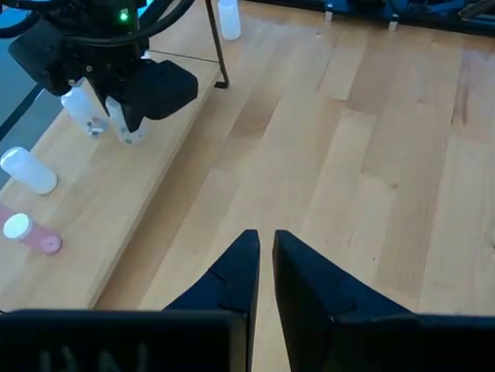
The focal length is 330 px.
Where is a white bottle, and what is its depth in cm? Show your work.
Location: (28, 169)
Edges: (5, 153), (53, 188)
Size in the image = √((53 − 5)² + (188 − 153)²) = 59 px
True size ≈ 6.6 cm
Depth = focal length × true size ÷ size in the image = 330 × 6.6 ÷ 59 = 36.9 cm
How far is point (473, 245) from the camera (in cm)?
37.1
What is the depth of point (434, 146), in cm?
43.6
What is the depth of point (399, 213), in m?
0.40
